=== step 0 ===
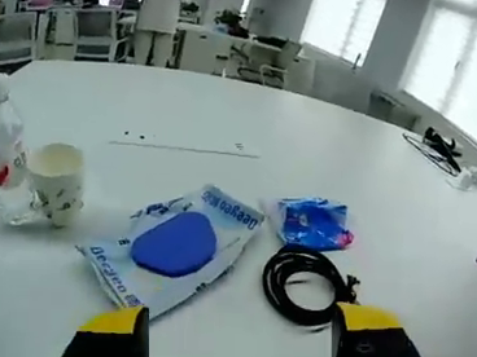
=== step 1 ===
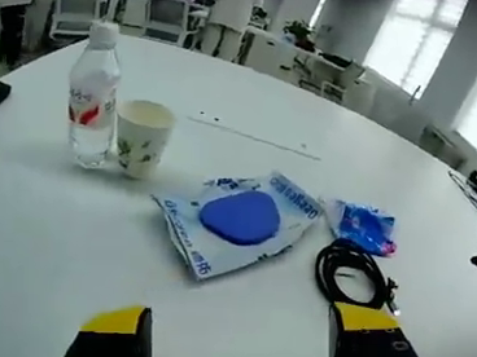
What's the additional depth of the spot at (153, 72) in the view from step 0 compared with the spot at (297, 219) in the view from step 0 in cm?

roughly 48.5 cm

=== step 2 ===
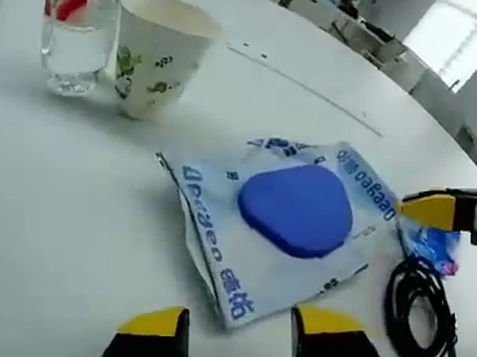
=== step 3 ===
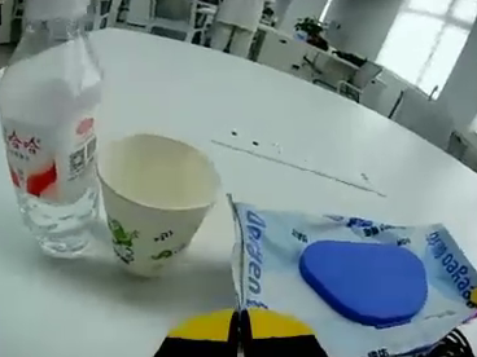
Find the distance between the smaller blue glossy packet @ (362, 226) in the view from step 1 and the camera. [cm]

roughly 39.7 cm

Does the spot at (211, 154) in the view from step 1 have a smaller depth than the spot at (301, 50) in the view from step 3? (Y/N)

Y

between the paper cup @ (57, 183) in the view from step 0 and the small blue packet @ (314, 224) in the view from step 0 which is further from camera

the small blue packet

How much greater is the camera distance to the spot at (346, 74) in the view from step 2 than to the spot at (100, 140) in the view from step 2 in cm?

roughly 38.1 cm

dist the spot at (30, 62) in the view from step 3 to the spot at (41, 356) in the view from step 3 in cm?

roughly 16.2 cm

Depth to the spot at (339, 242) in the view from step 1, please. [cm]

roughly 34.6 cm

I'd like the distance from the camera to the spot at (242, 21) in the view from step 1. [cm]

roughly 237.6 cm

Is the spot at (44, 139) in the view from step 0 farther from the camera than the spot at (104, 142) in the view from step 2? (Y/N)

Y

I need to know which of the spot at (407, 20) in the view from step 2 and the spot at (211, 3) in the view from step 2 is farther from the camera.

the spot at (407, 20) in the view from step 2

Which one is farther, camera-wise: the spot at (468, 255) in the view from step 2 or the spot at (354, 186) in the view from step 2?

the spot at (468, 255) in the view from step 2

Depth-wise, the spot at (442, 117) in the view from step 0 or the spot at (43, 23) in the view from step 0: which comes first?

the spot at (442, 117) in the view from step 0

